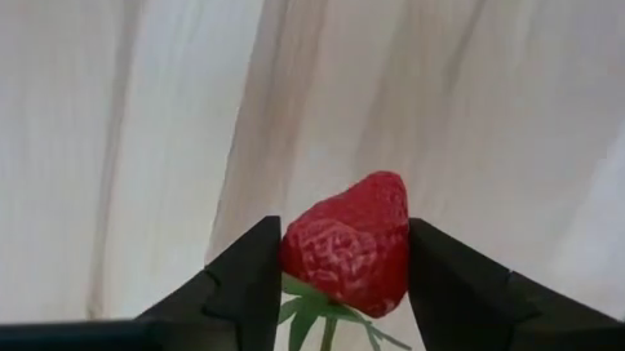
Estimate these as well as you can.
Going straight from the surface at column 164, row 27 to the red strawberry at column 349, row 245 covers 0.106 m.
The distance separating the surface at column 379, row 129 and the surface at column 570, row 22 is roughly 0.075 m.
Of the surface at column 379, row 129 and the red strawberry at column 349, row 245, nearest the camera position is the red strawberry at column 349, row 245.
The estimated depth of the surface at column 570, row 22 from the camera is 0.143 m.
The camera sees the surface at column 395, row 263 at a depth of 0.091 m.
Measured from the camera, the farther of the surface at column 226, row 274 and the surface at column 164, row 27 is the surface at column 164, row 27.
